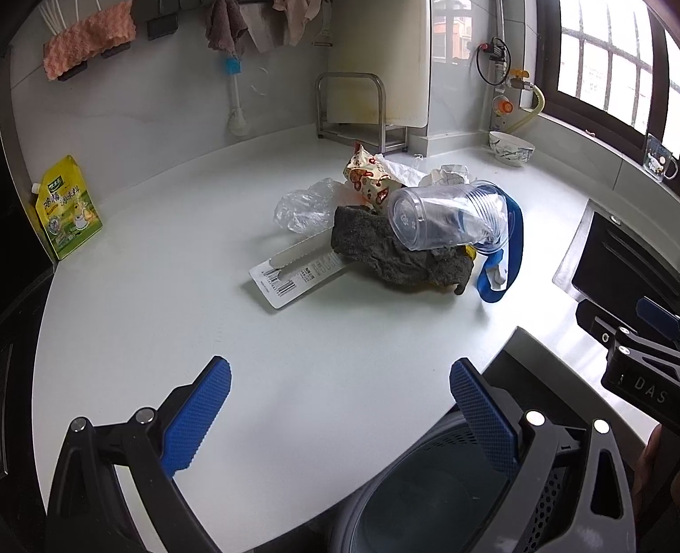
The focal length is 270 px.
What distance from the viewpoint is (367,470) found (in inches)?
5.24

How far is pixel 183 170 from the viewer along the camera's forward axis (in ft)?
1.53

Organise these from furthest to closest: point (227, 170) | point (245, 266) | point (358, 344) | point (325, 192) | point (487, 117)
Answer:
point (487, 117), point (227, 170), point (325, 192), point (245, 266), point (358, 344)

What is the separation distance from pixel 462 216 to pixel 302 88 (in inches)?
21.33

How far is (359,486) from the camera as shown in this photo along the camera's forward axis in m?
0.13

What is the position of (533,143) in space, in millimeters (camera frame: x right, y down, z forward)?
(514, -358, 527)

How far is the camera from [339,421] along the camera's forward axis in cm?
15.8

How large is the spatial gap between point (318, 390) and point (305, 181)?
1.113 ft

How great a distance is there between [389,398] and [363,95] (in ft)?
1.70

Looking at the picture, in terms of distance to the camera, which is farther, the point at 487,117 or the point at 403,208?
the point at 487,117

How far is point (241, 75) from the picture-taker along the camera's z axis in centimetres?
42.1

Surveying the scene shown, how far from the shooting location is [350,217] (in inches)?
8.66

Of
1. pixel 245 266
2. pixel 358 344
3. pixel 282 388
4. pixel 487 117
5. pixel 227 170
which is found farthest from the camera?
pixel 487 117

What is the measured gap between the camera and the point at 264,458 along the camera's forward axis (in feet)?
0.46

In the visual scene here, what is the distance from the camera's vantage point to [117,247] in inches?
12.71

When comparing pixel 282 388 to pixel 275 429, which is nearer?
pixel 275 429

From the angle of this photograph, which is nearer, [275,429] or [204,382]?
[204,382]

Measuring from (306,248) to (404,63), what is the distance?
0.39 metres

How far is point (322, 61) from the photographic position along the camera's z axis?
49.1 centimetres

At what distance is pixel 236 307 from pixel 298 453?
13.7 cm

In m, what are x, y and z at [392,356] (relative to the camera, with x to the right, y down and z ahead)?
(0.039, 0.059, 0.192)

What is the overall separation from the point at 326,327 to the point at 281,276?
2.52 inches

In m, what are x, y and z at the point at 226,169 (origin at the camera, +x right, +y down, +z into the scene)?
(-0.234, -0.221, 0.498)
